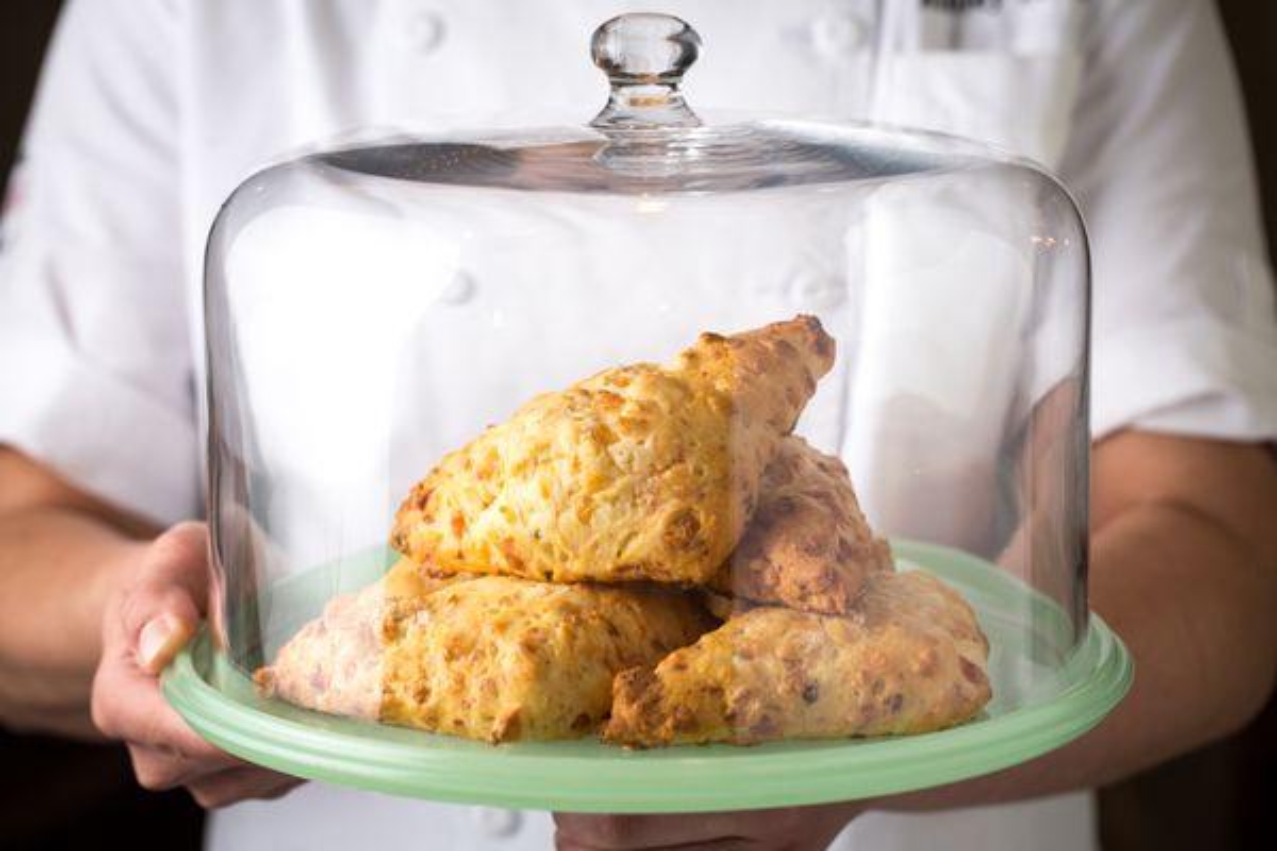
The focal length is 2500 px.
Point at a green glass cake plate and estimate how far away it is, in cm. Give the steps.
Position in the image: (690, 771)
Edge pixels: (205, 737), (1124, 686)
Size in the image = √((1124 - 205)² + (737 - 686)²) = 920 px
True size ≈ 26.6 cm
Distance from the camera = focal length · true size / size in the image = 2500 · 26.6 / 920 = 72.3 cm
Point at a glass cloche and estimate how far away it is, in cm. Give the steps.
Position in the image: (650, 458)
Edge pixels: (216, 466), (1084, 449)
Size in the image = √((1084 - 216)² + (466 - 449)²) = 868 px
True size ≈ 28.4 cm
Distance from the camera = focal length · true size / size in the image = 2500 · 28.4 / 868 = 81.8 cm
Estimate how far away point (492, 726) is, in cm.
72.9
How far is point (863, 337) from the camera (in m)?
0.834
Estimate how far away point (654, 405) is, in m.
0.759
